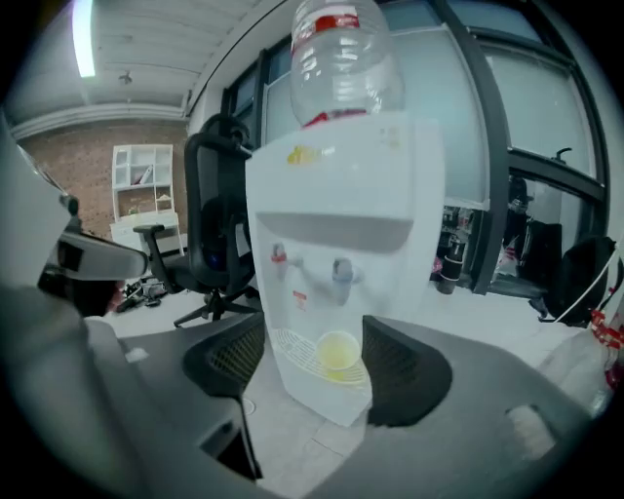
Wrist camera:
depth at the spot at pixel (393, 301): 0.158 metres
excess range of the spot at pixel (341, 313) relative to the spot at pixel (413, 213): 0.102 metres
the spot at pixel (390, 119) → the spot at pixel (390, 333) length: 0.169 metres
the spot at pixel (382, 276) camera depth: 0.166 metres
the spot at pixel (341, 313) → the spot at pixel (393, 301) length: 0.088 metres
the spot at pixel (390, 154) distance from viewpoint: 0.112 metres
